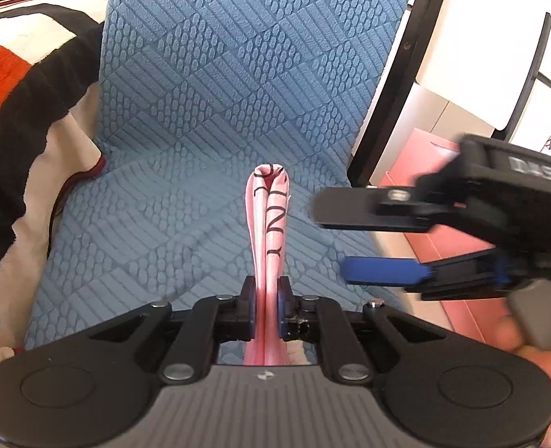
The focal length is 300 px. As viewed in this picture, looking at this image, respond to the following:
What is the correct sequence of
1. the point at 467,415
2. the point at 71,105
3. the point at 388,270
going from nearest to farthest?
the point at 467,415
the point at 388,270
the point at 71,105

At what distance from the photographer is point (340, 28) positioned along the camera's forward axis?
303 millimetres

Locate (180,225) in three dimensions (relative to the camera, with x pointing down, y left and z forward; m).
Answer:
(0.002, 0.100, 0.303)

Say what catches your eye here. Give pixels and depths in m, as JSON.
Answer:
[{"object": "pink box", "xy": [426, 164], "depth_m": 0.370}, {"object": "blue textured chair seat", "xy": [173, 219], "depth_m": 0.306}, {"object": "folded pink paper bag", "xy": [270, 219], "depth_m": 0.153}]

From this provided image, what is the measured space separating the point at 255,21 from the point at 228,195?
21.7 centimetres

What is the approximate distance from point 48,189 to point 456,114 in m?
0.695

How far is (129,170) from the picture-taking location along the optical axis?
0.333m

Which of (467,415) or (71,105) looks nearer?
(467,415)

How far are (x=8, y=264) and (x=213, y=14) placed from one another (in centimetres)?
33.0

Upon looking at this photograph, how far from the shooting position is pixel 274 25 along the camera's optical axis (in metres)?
0.292

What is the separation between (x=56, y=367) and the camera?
49 mm

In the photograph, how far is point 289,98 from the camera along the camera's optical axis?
362mm

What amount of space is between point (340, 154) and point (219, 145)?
17.4cm

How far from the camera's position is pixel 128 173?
330mm

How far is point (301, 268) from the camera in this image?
0.348 m

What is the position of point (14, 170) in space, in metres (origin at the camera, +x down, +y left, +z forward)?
(-0.046, 0.222, 0.176)

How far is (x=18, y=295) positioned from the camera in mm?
181

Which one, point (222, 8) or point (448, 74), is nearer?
point (222, 8)
